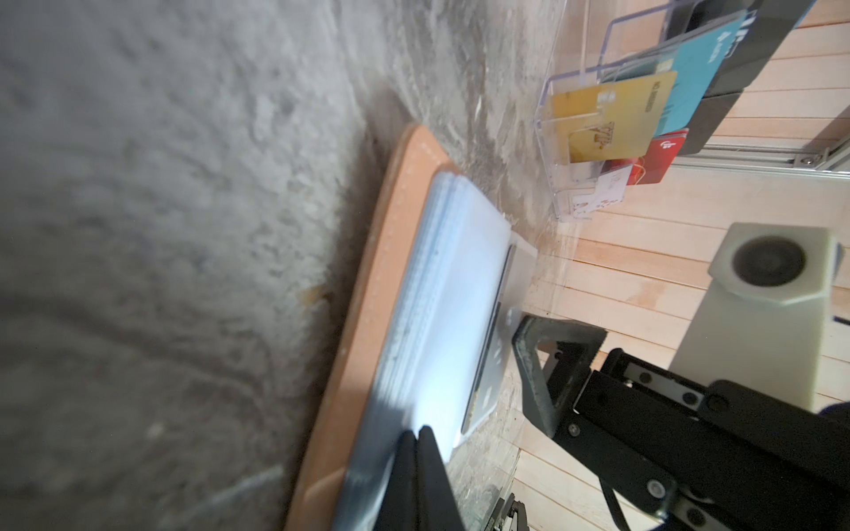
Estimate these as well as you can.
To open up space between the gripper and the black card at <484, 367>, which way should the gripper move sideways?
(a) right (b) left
b
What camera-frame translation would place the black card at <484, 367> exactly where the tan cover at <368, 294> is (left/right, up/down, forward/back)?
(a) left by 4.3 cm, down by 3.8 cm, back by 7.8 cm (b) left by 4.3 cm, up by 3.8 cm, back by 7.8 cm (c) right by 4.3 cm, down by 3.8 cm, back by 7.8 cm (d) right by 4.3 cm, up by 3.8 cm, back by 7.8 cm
b
